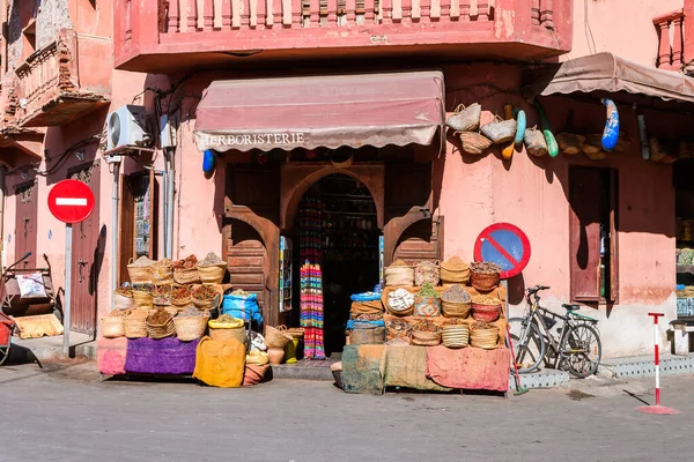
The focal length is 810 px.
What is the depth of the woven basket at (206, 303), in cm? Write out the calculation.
Opposite edges: (192, 303), (220, 300)
Real span ~ 36.3 cm
Span in the image = sqrt((220 - 192)**2 + (303 - 300)**2) = 28 px
Distance = focal length * real span / span in the image = 810 * 36.3 / 28 = 1050.1 cm
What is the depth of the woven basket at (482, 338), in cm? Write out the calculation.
Opposite edges: (469, 338), (498, 338)
Real span ~ 33.9 cm
Span in the image = 498 - 469 = 29 px
Distance = focal length * real span / span in the image = 810 * 33.9 / 29 = 946.9 cm
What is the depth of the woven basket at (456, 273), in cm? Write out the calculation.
Opposite edges: (439, 273), (469, 273)
Real span ~ 37.8 cm
Span in the image = 469 - 439 = 30 px
Distance = focal length * real span / span in the image = 810 * 37.8 / 30 = 1020.6 cm
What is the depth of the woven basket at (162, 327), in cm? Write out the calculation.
Opposite edges: (146, 330), (175, 327)
Real span ~ 35.6 cm
Span in the image = sqrt((175 - 146)**2 + (330 - 327)**2) = 29 px
Distance = focal length * real span / span in the image = 810 * 35.6 / 29 = 994.3 cm
